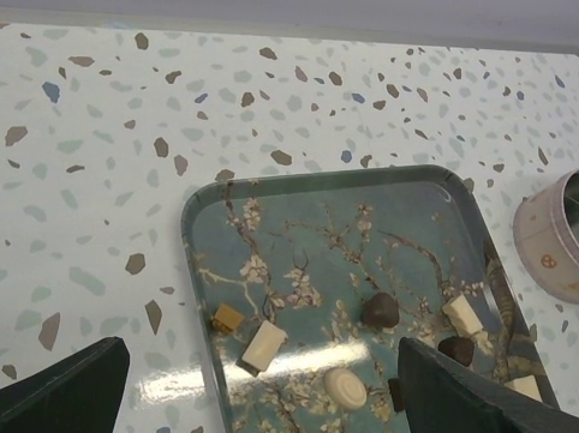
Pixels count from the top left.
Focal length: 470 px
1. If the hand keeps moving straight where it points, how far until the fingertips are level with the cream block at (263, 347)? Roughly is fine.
11 cm.
